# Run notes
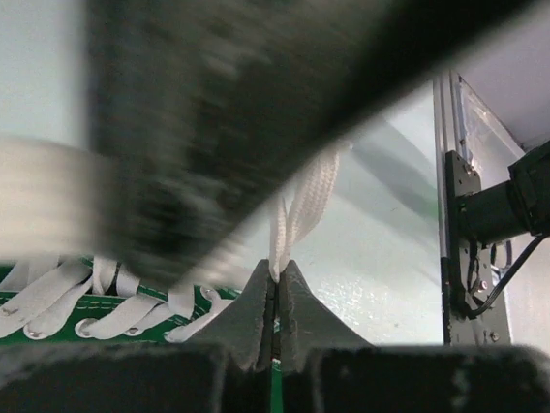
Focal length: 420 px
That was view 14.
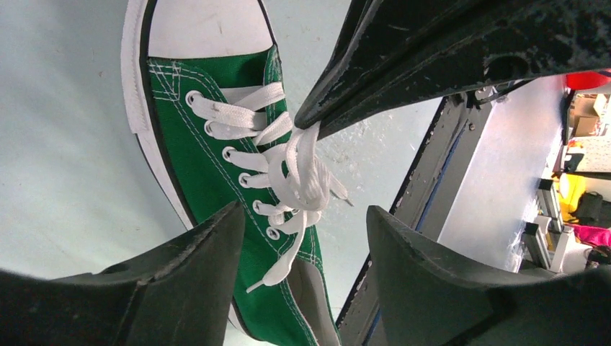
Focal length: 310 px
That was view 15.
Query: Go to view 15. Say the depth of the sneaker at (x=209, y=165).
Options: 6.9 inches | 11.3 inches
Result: 6.9 inches
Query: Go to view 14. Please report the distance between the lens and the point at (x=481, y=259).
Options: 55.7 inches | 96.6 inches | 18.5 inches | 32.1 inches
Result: 18.5 inches
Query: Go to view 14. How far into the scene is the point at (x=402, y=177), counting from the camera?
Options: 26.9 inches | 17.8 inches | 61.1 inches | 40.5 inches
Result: 17.8 inches
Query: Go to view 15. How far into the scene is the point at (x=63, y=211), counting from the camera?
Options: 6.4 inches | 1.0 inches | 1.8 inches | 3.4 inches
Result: 6.4 inches
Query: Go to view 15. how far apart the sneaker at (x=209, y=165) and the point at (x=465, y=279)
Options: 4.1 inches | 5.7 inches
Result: 5.7 inches
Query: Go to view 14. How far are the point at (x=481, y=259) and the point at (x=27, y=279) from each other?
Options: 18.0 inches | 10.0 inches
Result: 18.0 inches
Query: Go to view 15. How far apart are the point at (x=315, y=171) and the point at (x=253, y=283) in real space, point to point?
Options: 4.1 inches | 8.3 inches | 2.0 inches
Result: 4.1 inches
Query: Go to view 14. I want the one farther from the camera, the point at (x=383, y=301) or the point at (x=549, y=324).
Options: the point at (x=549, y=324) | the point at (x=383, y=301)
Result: the point at (x=549, y=324)
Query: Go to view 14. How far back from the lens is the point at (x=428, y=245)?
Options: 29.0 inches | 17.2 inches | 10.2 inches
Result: 17.2 inches
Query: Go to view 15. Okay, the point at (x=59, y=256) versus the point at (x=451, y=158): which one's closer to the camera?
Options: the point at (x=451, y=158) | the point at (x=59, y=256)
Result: the point at (x=59, y=256)
